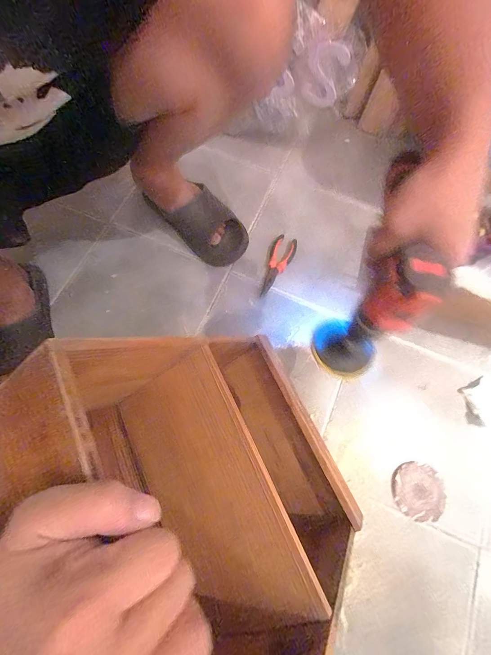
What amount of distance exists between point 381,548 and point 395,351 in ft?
1.13

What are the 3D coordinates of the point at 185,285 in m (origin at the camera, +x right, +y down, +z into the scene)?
(-0.131, -0.091, 0.623)

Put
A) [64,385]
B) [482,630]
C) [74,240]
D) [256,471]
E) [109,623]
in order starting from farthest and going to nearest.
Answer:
1. [74,240]
2. [482,630]
3. [256,471]
4. [64,385]
5. [109,623]

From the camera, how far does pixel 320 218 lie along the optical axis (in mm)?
697

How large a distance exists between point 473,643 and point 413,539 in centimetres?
15.9

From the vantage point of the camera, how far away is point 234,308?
0.60 metres

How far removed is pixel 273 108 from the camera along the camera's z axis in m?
0.67

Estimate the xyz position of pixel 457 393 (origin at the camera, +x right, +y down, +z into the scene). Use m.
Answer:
(0.413, 0.129, 0.557)

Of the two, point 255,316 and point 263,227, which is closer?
point 255,316

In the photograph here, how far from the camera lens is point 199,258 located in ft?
2.09

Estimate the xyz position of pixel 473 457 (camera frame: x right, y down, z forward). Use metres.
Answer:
(0.413, 0.235, 0.518)

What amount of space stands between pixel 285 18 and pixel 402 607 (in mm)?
767

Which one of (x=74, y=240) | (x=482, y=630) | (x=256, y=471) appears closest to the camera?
(x=256, y=471)

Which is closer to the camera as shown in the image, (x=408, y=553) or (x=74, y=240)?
(x=408, y=553)

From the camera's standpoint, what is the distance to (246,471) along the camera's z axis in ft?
0.98

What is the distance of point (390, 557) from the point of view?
1.535 feet

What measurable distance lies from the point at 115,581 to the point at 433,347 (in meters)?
0.64

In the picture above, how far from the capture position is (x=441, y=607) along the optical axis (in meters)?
0.46

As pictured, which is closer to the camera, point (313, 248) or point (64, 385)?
point (64, 385)

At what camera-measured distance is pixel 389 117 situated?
29.42 inches

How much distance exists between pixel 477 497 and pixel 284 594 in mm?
428

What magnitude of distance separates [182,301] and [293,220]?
32.9cm

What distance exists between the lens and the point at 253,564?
287mm
